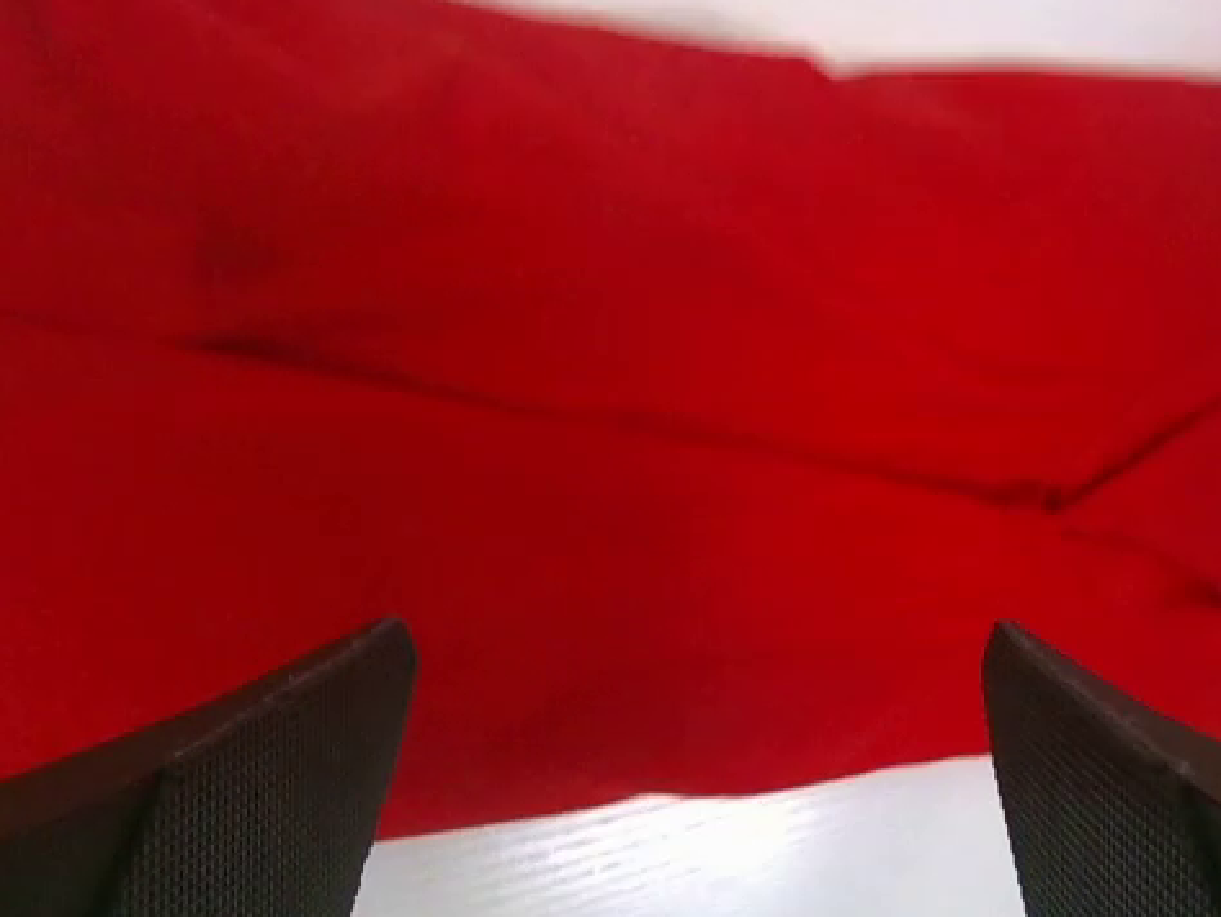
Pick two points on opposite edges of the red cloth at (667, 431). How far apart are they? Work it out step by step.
Actual size ≈ 19.1 cm
Edge pixels: (644, 790), (692, 50)
Size in pixels = √((692 − 644)² + (790 − 50)²) = 742 px
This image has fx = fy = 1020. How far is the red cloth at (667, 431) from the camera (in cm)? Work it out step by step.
Depth = focal length × actual size ÷ size in pixels = 1020 × 19.1 ÷ 742 = 26.3 cm
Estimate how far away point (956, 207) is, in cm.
30.3
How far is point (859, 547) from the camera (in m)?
0.30
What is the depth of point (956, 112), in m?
0.30
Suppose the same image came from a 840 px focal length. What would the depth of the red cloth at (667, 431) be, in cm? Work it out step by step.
Depth = focal length × actual size ÷ size in pixels = 840 × 19.1 ÷ 742 = 21.6 cm
